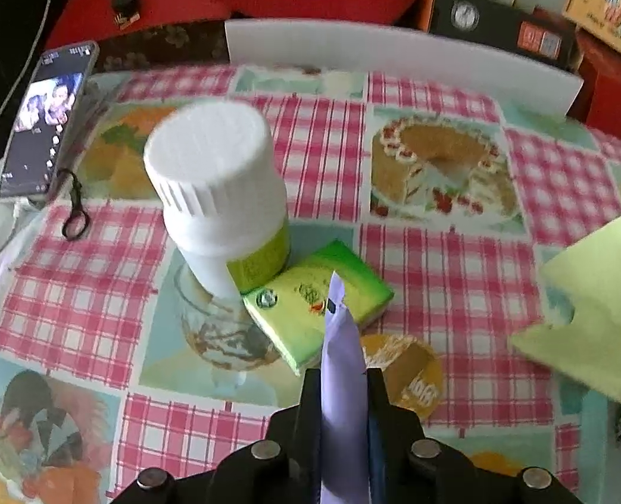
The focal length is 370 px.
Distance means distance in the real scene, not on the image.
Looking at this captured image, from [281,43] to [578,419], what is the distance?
16.66 inches

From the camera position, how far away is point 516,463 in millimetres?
148

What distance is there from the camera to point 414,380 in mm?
162

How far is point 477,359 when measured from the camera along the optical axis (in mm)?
182

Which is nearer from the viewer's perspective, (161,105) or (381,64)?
(161,105)

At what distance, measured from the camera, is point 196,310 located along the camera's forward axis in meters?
0.203

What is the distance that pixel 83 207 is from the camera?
0.793 ft

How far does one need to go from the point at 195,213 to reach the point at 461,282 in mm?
158

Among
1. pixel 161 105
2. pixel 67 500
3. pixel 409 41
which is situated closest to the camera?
pixel 67 500

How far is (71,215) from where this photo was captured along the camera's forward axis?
0.775 ft

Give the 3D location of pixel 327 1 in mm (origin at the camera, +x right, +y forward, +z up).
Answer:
(11, 311, 258)

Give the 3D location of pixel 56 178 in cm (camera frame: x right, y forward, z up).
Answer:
(-21.7, 25.3, 6.8)

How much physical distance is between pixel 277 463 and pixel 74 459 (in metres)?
0.165

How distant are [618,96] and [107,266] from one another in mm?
589

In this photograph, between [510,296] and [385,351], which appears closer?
[385,351]

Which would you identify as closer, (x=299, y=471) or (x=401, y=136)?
(x=299, y=471)

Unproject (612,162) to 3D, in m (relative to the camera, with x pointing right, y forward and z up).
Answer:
(0.305, 0.272, 0.103)

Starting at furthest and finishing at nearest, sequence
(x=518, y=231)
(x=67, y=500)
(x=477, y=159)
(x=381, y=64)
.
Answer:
(x=381, y=64)
(x=477, y=159)
(x=518, y=231)
(x=67, y=500)

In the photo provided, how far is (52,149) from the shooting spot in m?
0.250

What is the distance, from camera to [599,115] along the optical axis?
344 millimetres

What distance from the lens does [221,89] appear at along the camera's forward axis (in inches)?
11.94

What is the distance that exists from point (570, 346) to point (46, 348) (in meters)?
0.327

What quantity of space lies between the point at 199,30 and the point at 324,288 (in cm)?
47.7
